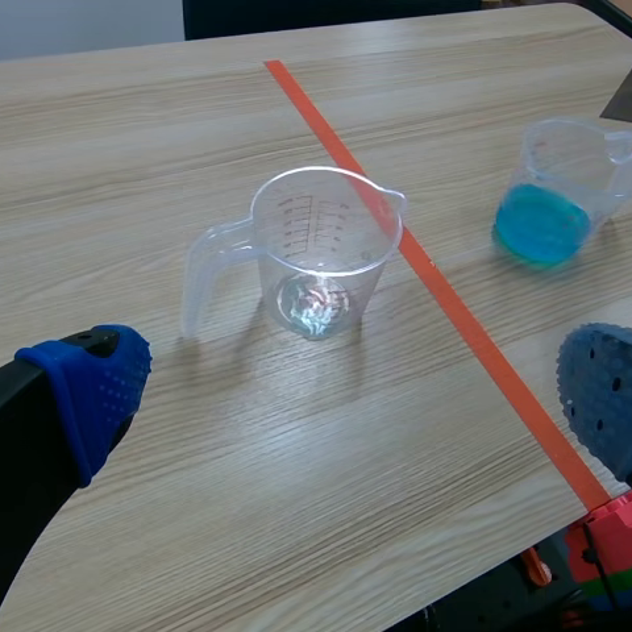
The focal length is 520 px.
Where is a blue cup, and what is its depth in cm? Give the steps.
Location: (560, 198)
Edge pixels: (549, 263), (596, 127)
Size in the image = sqrt((596 - 549)^2 + (263 - 127)^2) = 144 px
Actual size: about 11.3 cm
Depth = focal length * actual size / size in the image = 520 * 11.3 / 144 = 40.8 cm
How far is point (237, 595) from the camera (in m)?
0.273
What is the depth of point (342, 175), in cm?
33.9
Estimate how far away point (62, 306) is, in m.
0.362
